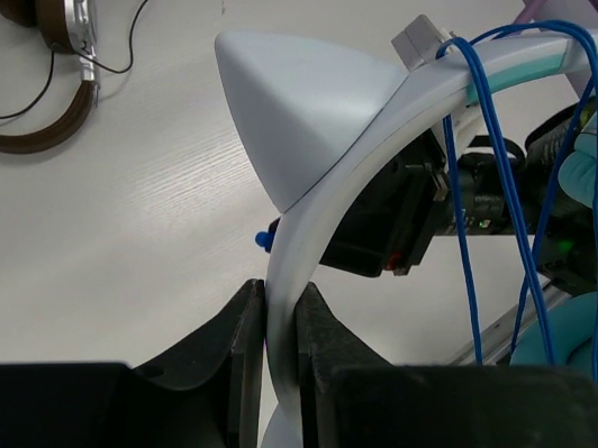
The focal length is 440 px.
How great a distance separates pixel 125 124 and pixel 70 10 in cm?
11.4

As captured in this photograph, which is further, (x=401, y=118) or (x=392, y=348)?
(x=392, y=348)

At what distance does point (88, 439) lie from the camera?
3.3 centimetres

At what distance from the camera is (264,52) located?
0.363 feet

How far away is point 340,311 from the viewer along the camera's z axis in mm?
506

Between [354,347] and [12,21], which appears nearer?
[354,347]

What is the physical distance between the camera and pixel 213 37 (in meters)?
0.53

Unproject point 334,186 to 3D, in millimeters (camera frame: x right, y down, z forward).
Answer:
(9, -9, 108)

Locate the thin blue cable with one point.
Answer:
(462, 235)

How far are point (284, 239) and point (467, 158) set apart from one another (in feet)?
0.70

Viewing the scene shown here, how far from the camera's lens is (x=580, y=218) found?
0.927 ft

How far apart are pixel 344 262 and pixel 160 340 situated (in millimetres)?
236

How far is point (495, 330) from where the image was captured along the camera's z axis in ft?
1.82

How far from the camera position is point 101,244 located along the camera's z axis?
0.44 m

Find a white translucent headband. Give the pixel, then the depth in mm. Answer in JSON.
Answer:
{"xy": [323, 207], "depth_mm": 111}

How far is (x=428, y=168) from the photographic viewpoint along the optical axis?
0.26 m

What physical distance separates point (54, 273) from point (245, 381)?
0.41 m

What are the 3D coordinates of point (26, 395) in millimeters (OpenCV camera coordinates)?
(-20, 13, 32)

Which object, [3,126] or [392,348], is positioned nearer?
[3,126]
